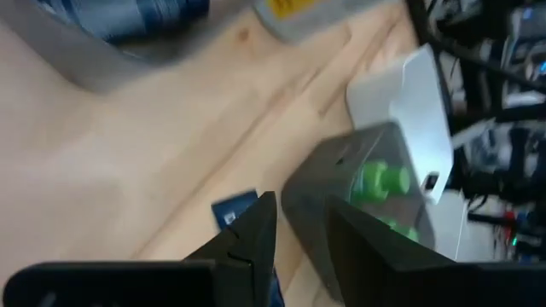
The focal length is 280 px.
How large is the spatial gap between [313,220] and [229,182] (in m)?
0.089

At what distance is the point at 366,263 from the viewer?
0.068 m

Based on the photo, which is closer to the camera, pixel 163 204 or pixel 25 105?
pixel 25 105

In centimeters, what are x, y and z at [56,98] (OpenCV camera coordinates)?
(-12.4, -3.3, 15.5)

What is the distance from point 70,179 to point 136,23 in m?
0.109

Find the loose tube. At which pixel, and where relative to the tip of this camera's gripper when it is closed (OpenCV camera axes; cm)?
[232,209], offset (-4.6, 2.6, 12.4)

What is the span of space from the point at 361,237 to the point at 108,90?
0.176 metres

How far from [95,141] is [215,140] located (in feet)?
0.281

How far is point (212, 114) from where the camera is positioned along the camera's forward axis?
22.7cm

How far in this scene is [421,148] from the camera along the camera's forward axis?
0.462m

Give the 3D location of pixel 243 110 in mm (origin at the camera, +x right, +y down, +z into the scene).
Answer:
(-29, -42, 251)

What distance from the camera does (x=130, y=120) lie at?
0.598 ft

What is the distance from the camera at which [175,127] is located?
204mm

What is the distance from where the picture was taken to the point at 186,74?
0.213 meters

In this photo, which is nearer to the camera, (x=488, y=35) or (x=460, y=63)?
(x=460, y=63)

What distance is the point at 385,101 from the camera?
0.337 m

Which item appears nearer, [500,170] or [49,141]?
[49,141]

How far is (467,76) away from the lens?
0.664 meters
